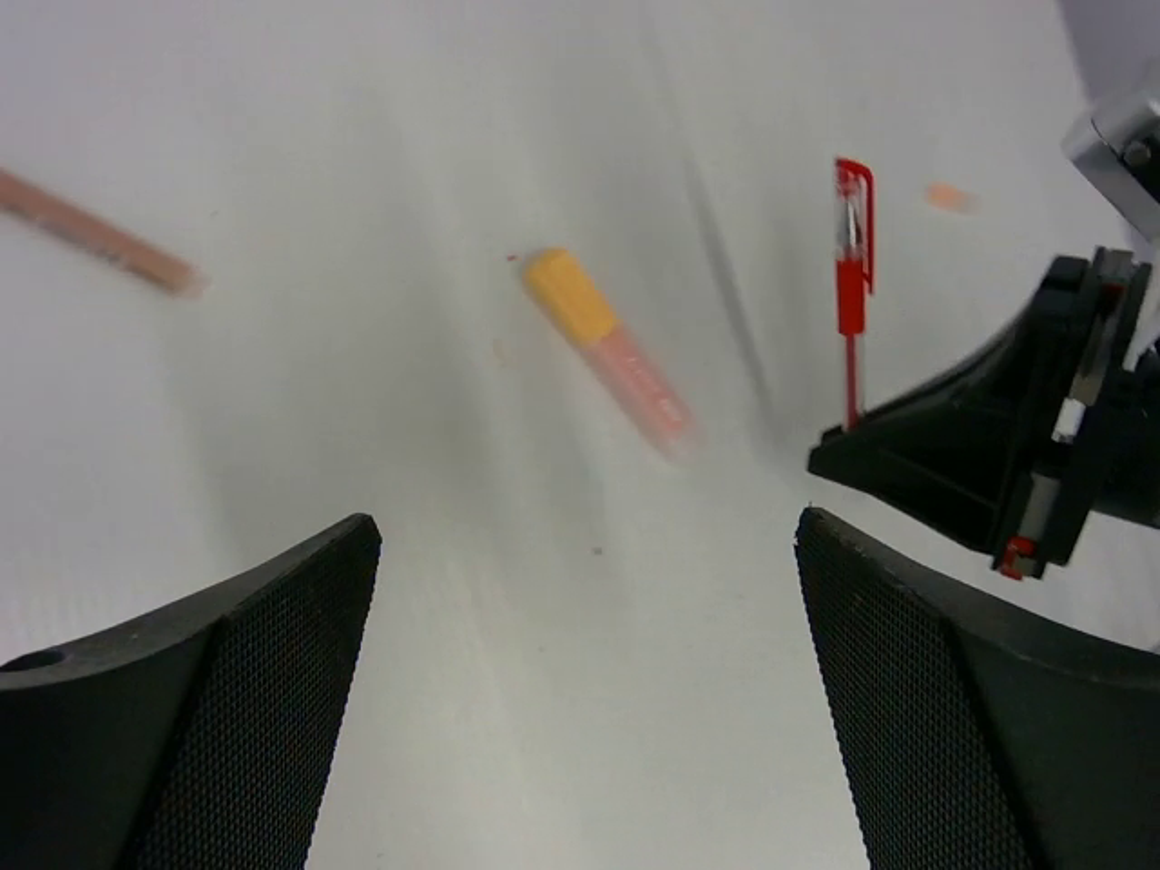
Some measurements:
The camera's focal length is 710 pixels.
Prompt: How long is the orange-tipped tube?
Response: around 11 cm

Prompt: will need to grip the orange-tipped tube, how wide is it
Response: around 2 cm

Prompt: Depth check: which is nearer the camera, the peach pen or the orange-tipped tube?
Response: the peach pen

